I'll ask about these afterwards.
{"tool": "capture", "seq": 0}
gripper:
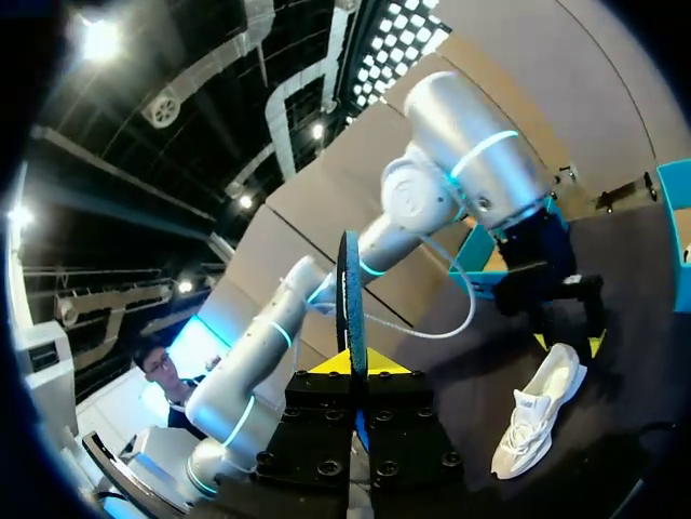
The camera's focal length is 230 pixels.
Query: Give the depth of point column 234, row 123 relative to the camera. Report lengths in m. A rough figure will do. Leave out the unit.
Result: 3.5
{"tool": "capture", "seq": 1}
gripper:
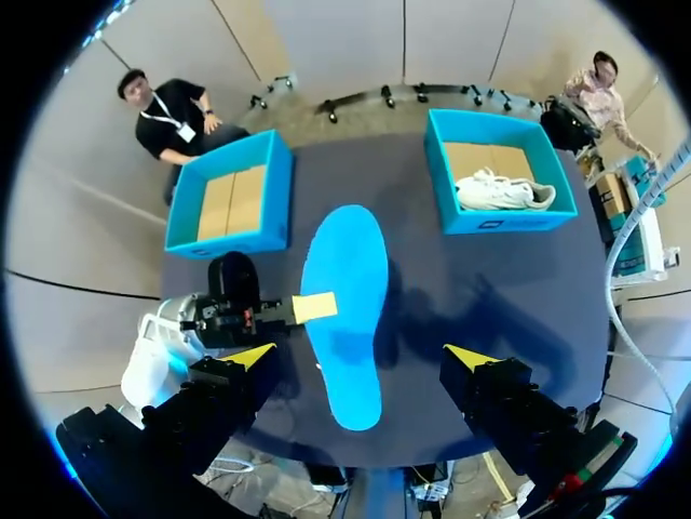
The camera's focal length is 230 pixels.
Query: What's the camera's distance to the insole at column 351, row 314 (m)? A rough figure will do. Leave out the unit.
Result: 0.2
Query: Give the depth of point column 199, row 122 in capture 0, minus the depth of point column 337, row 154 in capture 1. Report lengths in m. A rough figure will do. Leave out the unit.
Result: 2.1
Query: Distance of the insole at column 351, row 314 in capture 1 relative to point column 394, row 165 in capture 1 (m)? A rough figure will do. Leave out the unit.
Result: 0.5
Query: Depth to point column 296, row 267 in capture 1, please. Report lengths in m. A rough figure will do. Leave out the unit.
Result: 0.6
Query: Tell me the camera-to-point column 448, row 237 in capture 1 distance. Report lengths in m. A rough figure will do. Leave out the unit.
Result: 0.5
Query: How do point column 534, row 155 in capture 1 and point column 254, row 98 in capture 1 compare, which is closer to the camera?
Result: point column 534, row 155 in capture 1
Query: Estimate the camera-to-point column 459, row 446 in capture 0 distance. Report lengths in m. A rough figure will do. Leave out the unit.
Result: 0.4
